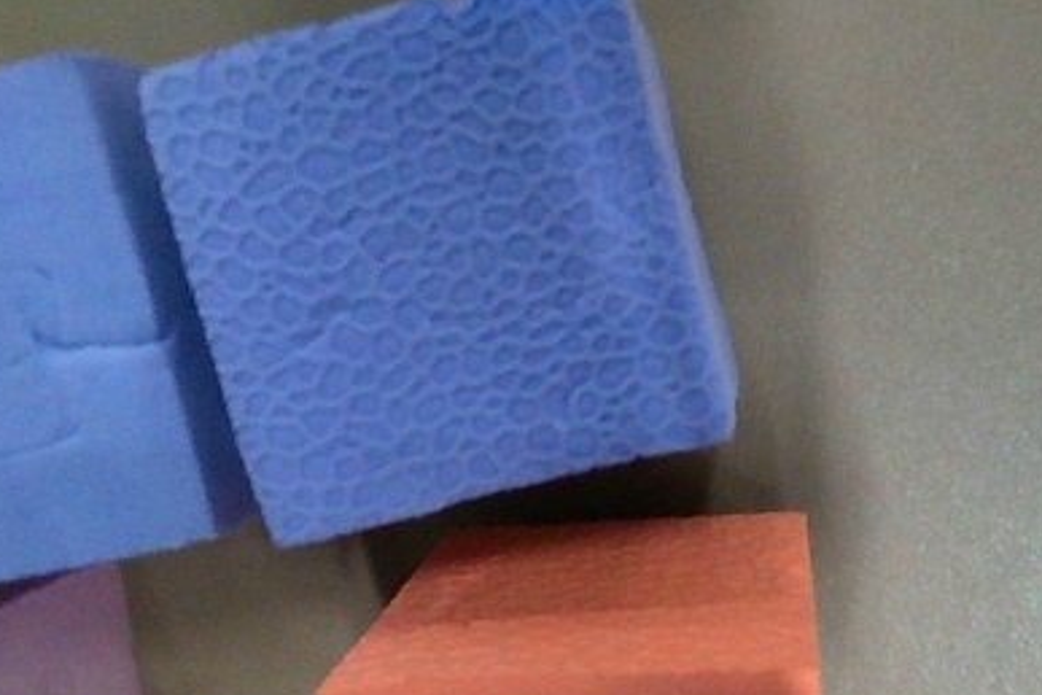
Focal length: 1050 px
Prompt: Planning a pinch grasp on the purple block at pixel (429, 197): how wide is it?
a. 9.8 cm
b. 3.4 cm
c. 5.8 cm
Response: c. 5.8 cm

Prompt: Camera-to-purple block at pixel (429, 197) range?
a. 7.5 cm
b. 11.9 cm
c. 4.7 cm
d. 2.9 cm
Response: b. 11.9 cm

